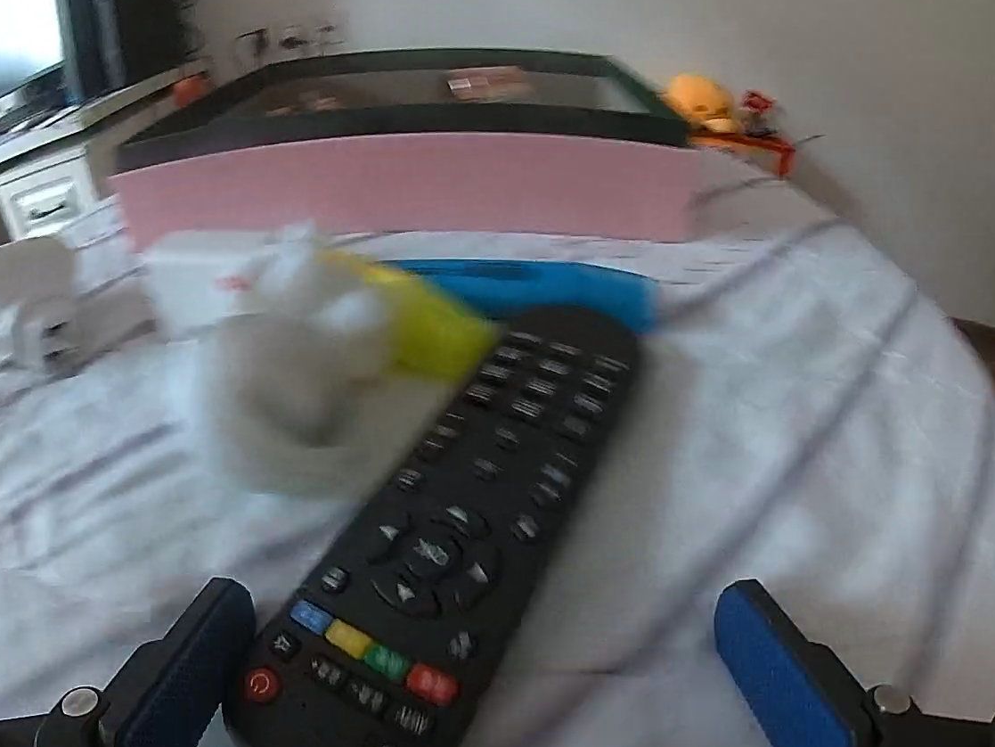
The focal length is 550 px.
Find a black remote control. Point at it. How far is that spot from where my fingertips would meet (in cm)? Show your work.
Where the fingertips would meet: at (485, 580), depth ≈ 12.9 cm
Black remote control: at (351, 701), depth ≈ 8.1 cm
Forward = object depth - fingertip depth = 8.1 - 12.9 = -4.8 cm
Right of the fingertips ≈ -2.2 cm
Down from the fingertips ≈ 0.8 cm
Distance = √(forward² + right² + down²) = √((-4.8)² + (-2.2)² + 0.8²) = 5.3 cm
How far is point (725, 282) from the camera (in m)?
0.196
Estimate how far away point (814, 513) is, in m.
0.118
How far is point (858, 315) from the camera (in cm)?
18.4
